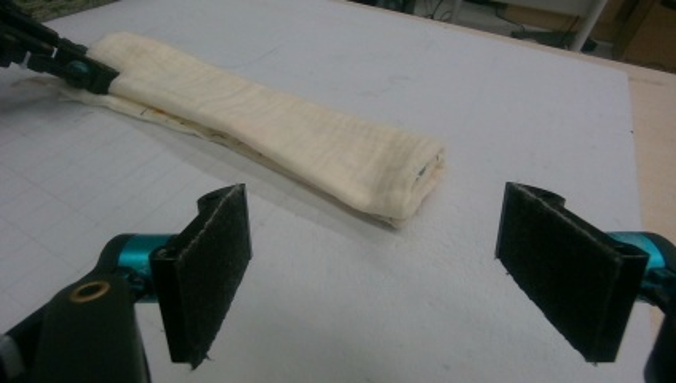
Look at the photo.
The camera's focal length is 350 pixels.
pixel x=636, y=166-pixel x=305, y=311 closer to camera ... pixel x=305, y=311
camera range to pixel x=56, y=200 ... 20.6 centimetres
point-to-point distance pixel x=636, y=166–pixel x=318, y=168 ... 23.4 centimetres
less depth (pixel x=318, y=168 vs pixel x=630, y=35) ... pixel x=318, y=168
